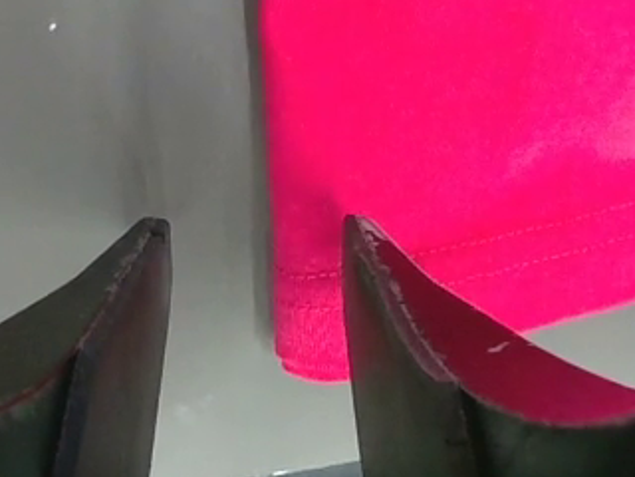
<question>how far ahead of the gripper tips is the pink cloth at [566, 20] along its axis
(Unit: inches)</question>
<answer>1.3 in</answer>
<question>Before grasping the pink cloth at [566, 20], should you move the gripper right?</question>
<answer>Yes</answer>
